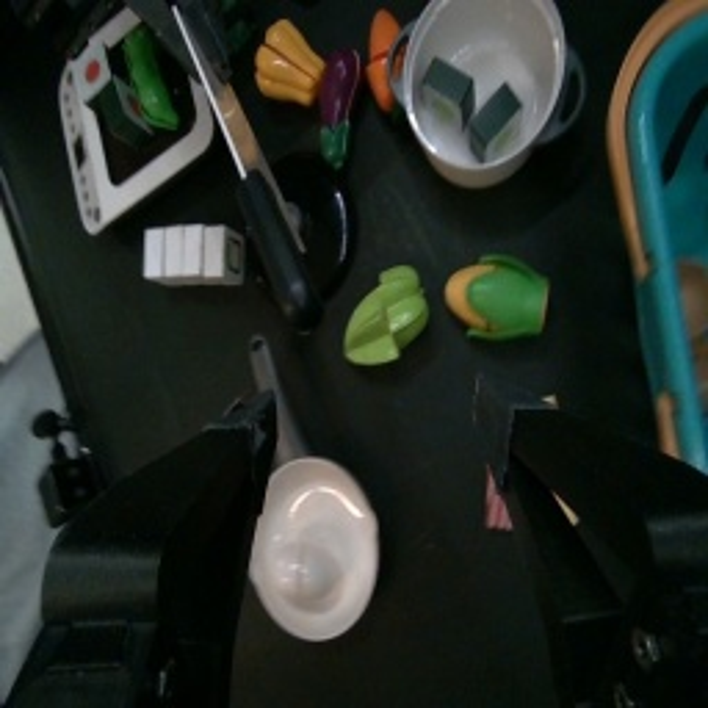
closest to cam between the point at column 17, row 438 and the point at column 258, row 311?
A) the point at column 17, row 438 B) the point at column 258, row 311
B
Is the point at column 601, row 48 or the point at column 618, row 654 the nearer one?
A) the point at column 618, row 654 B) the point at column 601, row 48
A
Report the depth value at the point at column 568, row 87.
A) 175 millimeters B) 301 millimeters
B
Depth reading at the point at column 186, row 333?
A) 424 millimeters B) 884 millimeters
A
